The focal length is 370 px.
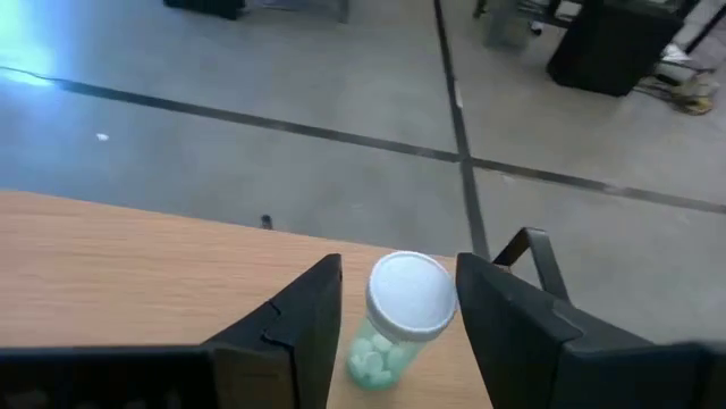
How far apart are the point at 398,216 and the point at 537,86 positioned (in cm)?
177.0

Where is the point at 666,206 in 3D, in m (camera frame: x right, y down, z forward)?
(1.640, 0.007, 2.023)

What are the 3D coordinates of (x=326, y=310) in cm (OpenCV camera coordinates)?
(-1.0, 2.3, 8.1)

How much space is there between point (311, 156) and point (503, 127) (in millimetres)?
1193

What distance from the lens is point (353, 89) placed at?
6.963 feet

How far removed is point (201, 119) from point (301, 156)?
500mm

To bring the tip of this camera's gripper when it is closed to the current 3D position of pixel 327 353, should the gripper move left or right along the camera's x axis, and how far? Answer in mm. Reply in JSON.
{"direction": "left", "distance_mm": 21}

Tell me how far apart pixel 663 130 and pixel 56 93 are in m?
3.633

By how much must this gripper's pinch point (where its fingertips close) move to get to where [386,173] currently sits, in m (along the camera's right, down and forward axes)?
(0.060, -0.166, 1.613)

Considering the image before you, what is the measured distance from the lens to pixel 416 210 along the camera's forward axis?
160.5cm

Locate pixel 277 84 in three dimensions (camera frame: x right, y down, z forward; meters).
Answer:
(-0.511, -0.655, 2.002)

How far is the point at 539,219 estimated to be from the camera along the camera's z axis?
1734mm

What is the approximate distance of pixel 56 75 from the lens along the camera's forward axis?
1688mm

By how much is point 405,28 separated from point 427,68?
1.818 ft

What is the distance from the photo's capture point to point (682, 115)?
112.08 inches

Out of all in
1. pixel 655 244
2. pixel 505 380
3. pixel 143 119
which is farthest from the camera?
pixel 655 244

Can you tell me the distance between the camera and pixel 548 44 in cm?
319.9

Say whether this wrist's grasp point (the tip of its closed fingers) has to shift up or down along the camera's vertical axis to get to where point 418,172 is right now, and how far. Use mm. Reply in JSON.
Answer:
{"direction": "up", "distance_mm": 175}

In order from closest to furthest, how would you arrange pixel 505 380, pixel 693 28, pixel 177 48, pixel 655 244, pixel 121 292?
pixel 505 380
pixel 121 292
pixel 655 244
pixel 177 48
pixel 693 28

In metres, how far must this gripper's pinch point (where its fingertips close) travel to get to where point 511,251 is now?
0.106

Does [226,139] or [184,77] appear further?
[184,77]

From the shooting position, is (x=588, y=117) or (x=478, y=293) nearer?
(x=478, y=293)

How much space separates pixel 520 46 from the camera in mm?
3050

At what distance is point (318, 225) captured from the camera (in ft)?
4.744

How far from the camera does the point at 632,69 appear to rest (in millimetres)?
2584

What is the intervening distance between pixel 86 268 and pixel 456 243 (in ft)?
4.786

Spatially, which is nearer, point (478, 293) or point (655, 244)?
point (478, 293)
